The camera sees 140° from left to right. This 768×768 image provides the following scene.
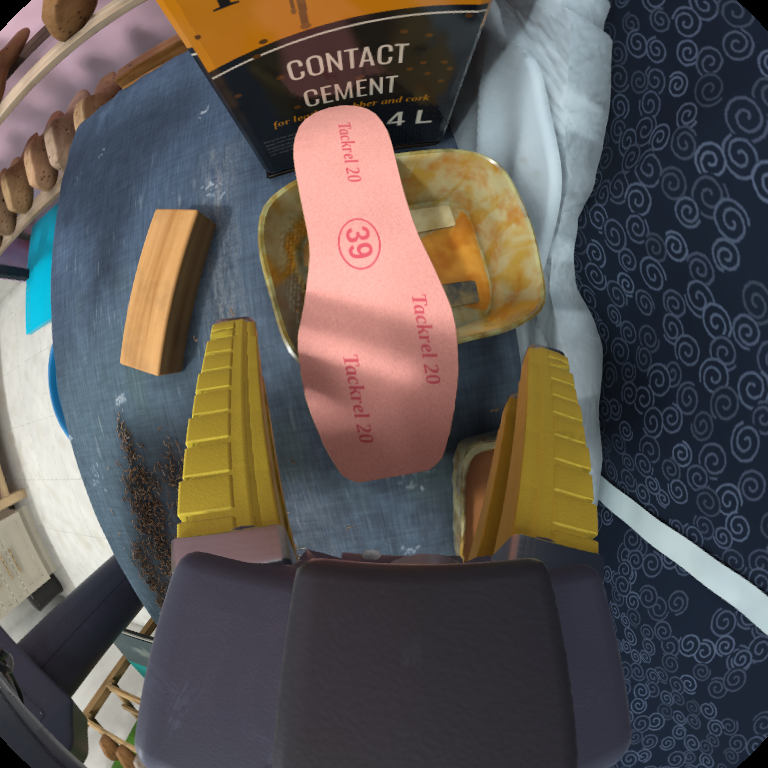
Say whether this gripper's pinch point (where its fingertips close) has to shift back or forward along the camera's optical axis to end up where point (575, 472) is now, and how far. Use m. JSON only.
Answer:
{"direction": "back", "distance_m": 0.073}

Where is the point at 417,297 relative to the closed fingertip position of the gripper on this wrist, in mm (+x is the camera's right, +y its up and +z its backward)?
(16, 41, -26)

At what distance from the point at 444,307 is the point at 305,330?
0.263 ft

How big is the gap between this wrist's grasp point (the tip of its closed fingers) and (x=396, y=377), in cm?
3.1

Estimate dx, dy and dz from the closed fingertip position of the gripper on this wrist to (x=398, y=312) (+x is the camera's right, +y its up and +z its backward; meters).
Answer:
(0.005, 0.032, -0.026)

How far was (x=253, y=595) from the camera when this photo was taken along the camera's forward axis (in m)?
0.04

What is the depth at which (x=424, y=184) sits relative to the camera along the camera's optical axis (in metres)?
0.20

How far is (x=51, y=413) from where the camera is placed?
3.646 feet

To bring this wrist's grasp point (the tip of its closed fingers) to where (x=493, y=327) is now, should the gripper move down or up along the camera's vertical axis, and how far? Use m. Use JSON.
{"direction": "up", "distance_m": 0.028}

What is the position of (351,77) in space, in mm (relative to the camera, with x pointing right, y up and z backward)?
(-21, 198, -133)

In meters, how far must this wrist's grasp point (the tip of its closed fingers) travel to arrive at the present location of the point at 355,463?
0.07

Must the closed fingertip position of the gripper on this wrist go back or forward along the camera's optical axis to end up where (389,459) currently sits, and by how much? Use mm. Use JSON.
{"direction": "forward", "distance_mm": 36}

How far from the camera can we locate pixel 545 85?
0.395 ft

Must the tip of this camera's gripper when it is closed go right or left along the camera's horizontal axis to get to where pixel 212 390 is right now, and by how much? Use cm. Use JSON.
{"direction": "left", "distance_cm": 5.7}

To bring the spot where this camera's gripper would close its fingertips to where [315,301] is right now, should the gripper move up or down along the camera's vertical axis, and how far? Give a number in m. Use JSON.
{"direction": "up", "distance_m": 0.039}

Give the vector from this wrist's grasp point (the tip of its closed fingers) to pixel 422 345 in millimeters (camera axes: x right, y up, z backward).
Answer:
(18, 14, -29)

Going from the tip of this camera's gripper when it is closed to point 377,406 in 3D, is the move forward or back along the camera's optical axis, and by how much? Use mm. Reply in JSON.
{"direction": "forward", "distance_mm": 32}

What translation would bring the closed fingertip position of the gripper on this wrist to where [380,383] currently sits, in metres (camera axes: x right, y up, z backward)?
(-0.005, -0.008, -0.031)

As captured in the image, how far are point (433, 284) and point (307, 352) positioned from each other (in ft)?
0.27

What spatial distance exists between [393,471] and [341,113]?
0.24 meters
